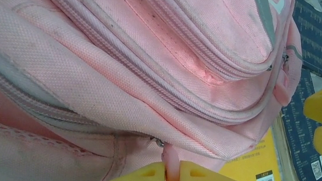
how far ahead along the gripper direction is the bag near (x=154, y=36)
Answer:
49 millimetres in the pointing direction.
